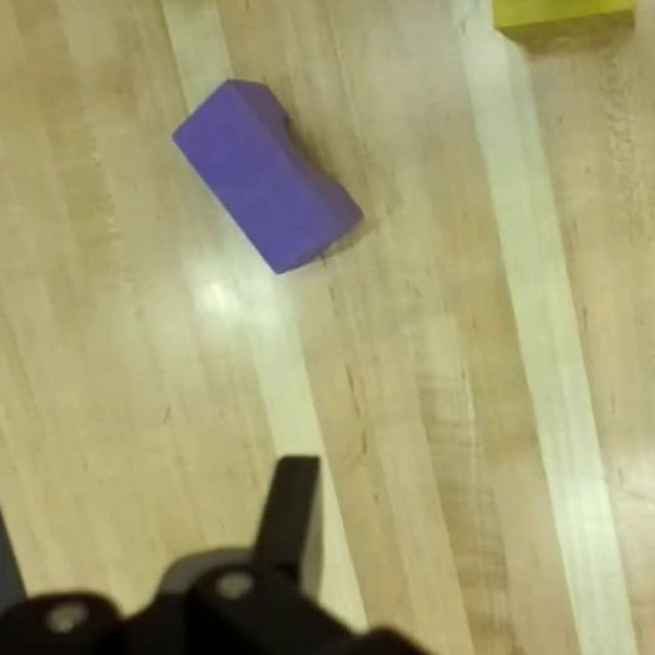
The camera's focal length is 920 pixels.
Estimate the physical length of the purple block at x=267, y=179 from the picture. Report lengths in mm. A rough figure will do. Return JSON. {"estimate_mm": 80}
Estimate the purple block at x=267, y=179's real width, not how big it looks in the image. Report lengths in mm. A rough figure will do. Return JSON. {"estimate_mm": 42}
